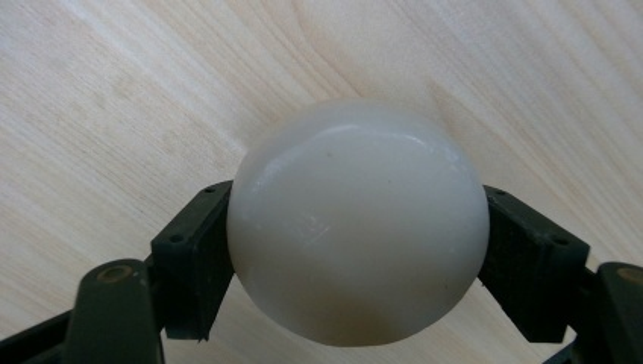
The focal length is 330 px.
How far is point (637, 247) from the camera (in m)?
0.15
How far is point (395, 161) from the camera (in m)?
0.07
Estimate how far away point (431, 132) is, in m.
0.08
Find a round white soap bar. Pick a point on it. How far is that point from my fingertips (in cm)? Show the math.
Where the fingertips would meet: at (346, 207), depth ≈ 11.2 cm
Round white soap bar: at (358, 216), depth ≈ 7.4 cm
Forward = object depth - fingertip depth = 7.4 - 11.2 = -3.8 cm
Right of the fingertips ≈ 0.0 cm
Down from the fingertips ≈ -0.1 cm
Total distance = √(forward² + right² + down²) = √((-3.8)² + 0.0² + (-0.1)²) = 3.8 cm
